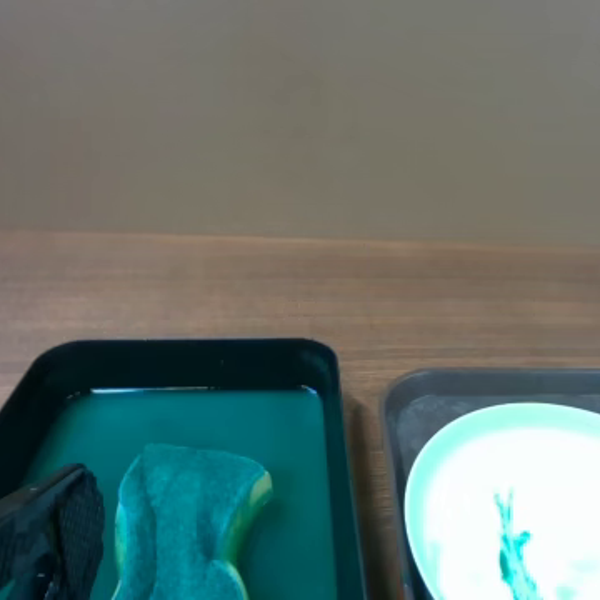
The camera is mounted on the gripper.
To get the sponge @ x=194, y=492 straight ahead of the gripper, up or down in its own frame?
down
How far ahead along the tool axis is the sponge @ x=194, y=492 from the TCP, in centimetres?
12.4 cm
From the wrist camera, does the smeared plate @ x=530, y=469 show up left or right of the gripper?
right
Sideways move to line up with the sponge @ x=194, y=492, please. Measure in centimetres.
8.6 cm left
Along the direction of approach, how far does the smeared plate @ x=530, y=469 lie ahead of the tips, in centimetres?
17.8 cm
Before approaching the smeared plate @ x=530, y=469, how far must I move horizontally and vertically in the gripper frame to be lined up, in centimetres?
9.7 cm right, 16.3 cm down
